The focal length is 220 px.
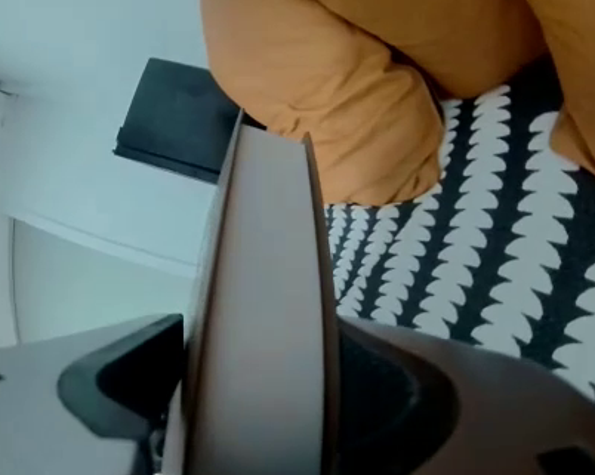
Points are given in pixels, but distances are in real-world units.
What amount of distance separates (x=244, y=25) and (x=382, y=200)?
0.310 meters

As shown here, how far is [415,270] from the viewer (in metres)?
0.237

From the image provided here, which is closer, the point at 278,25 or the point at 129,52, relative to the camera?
the point at 278,25

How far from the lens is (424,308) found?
21.4 centimetres

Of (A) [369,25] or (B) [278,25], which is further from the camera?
(B) [278,25]

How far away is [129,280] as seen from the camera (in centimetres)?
130.8

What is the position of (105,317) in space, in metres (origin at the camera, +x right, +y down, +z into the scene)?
(-1.440, 0.696, 1.327)

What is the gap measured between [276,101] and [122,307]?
178.9cm

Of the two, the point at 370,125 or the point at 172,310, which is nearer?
the point at 370,125

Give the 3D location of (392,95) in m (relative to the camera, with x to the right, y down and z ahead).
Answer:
(0.114, -0.152, 0.220)

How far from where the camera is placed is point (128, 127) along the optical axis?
56.2cm

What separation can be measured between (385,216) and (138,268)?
158.2 centimetres

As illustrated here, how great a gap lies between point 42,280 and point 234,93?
7.182ft

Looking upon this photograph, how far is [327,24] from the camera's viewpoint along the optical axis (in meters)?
0.189

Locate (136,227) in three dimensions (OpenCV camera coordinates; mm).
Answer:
(-996, -39, 1172)

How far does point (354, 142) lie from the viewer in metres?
0.279

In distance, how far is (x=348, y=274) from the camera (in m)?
0.353

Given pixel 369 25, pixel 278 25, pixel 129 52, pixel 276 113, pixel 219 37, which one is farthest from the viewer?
pixel 129 52

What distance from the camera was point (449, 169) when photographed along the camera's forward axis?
217 millimetres

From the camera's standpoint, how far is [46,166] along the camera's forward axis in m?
0.874

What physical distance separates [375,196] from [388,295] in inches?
5.12

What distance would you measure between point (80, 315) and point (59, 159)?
1267mm

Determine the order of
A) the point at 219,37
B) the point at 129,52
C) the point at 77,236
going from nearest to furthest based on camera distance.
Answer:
the point at 219,37, the point at 129,52, the point at 77,236
